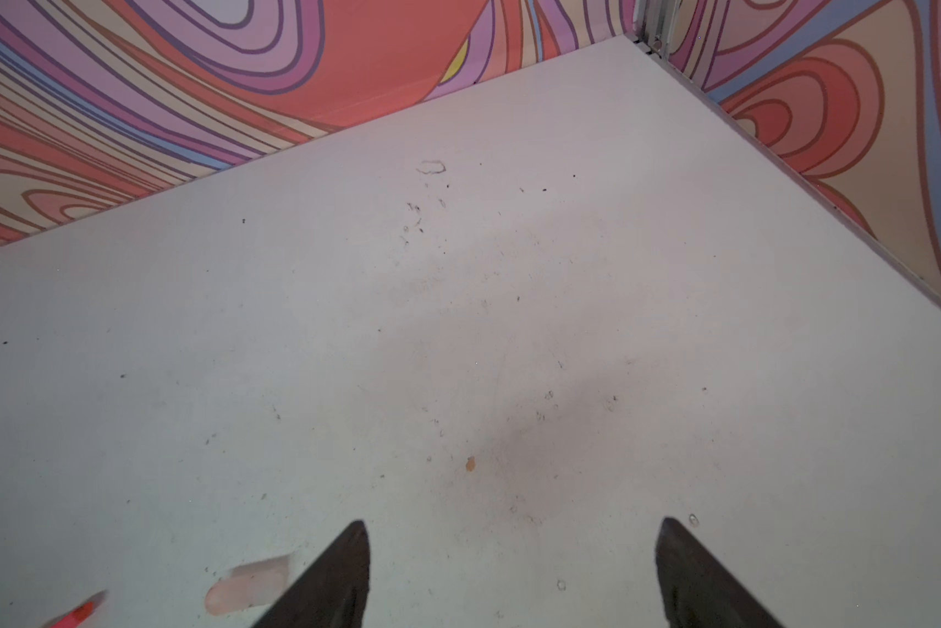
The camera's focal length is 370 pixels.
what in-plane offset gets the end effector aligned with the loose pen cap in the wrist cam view Move 13.8 cm left and 11.9 cm down.
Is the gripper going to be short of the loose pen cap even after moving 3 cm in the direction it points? Yep
